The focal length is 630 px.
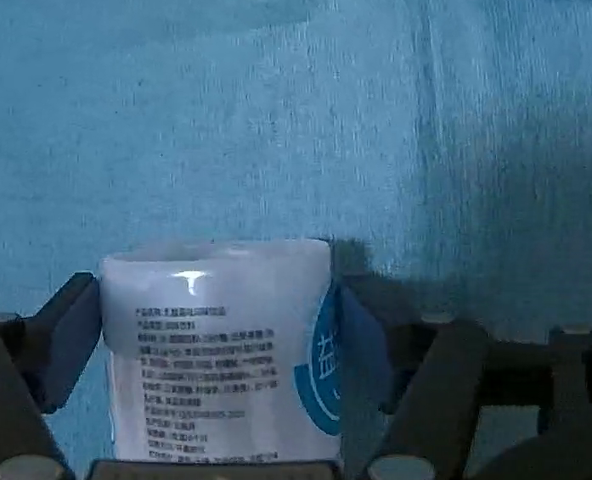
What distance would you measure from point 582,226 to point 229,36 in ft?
0.38

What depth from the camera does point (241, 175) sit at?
18.5 cm

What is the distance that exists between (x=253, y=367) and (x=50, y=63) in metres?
0.14

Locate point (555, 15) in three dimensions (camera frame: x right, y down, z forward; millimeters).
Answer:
(72, -57, 153)

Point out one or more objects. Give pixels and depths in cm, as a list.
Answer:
- white cup [217,348]: 12.2 cm

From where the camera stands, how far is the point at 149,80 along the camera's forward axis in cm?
19.0

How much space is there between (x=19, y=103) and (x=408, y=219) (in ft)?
0.46

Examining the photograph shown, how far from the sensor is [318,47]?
0.570 feet

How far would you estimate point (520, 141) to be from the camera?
0.529 feet

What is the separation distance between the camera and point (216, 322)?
0.12 metres

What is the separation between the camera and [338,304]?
0.447 ft

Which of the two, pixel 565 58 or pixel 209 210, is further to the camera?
pixel 209 210

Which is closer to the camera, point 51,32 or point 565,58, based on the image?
point 565,58

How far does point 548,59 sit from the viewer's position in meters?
0.16

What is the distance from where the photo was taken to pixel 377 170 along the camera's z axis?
174mm

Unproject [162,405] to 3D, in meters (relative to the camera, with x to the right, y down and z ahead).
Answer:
(-0.026, 0.035, 0.125)

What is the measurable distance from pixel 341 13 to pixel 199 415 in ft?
0.37

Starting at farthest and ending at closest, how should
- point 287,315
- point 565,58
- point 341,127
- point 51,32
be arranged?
point 51,32
point 341,127
point 565,58
point 287,315
